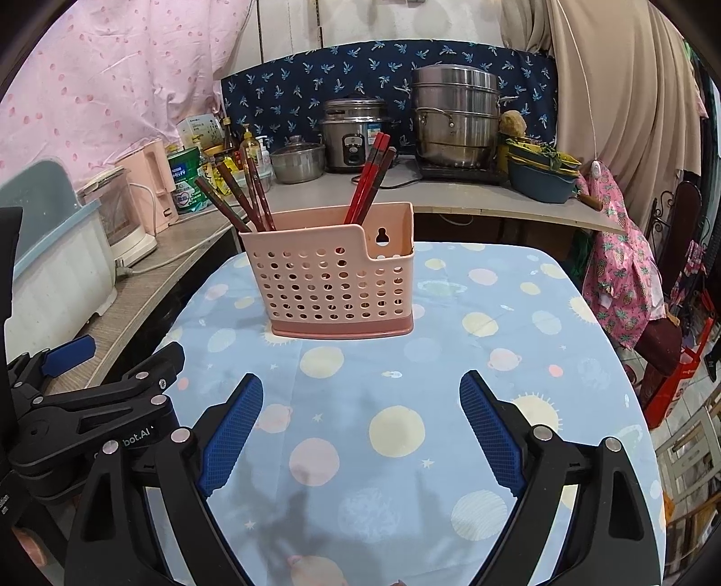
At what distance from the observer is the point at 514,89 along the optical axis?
74.4 centimetres

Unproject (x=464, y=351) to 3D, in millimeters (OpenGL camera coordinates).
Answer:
(119, -57, -308)

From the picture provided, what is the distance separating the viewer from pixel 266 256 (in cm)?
28.7

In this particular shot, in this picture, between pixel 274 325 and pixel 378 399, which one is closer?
pixel 378 399

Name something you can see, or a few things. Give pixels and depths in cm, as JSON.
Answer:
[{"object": "pink perforated utensil holder", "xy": [336, 284], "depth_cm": 29.9}]

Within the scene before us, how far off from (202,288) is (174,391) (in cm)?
23.6

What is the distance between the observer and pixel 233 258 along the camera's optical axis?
556 millimetres

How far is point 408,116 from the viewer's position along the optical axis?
945 millimetres

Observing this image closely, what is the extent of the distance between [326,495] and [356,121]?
91.2 centimetres

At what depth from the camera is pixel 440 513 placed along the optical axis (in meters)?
0.17

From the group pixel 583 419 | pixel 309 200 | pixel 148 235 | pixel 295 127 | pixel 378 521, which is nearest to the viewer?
pixel 378 521

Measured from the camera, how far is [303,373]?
30.5 cm

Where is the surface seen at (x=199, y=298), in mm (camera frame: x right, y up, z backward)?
(-294, 8, -442)

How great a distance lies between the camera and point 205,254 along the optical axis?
550 millimetres

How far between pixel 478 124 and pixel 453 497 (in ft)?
2.76

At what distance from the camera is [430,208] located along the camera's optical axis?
0.60 metres

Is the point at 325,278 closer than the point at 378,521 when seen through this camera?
No

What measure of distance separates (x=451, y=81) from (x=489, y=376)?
29.38 inches
